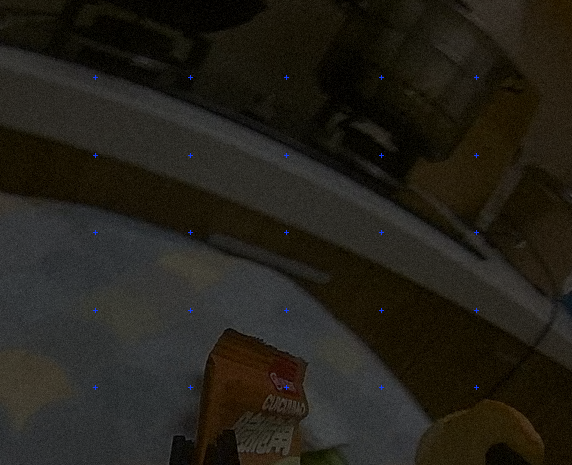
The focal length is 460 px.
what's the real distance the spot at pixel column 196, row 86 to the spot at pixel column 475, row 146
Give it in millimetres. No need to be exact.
roughly 847 millimetres
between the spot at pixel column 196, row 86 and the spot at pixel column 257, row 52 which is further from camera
the spot at pixel column 257, row 52
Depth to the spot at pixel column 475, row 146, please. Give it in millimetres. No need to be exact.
roughly 1131 millimetres
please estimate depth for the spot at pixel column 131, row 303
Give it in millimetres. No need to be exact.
roughly 297 millimetres
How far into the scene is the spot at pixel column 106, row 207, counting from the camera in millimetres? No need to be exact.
roughly 397 millimetres
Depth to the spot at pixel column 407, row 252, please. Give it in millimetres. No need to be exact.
roughly 511 millimetres
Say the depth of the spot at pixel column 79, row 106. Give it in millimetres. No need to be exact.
roughly 339 millimetres
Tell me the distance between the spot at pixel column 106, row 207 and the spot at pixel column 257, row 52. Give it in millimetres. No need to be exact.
roughly 651 millimetres
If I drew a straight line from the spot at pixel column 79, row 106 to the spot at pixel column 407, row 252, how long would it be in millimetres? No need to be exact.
roughly 371 millimetres
